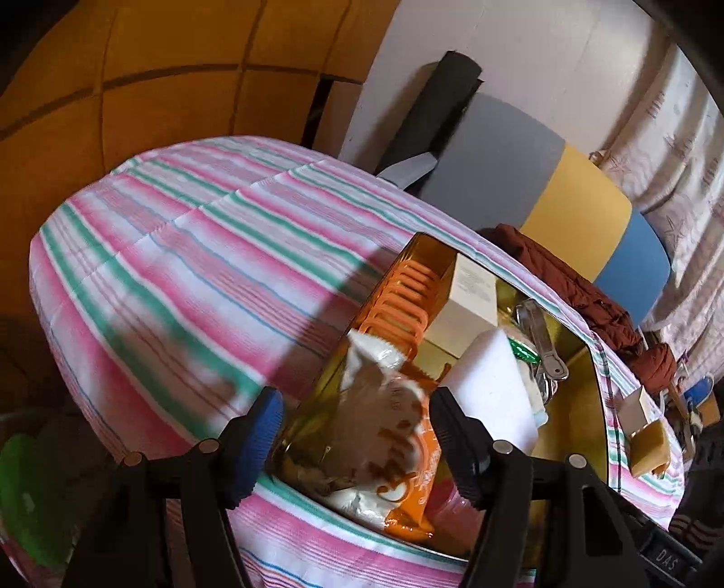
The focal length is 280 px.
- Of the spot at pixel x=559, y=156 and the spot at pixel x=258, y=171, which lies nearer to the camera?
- The spot at pixel x=258, y=171.
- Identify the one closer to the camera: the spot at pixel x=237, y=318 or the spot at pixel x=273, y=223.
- The spot at pixel x=237, y=318.
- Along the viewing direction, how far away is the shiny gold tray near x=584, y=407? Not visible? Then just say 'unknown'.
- Around 0.218 m.
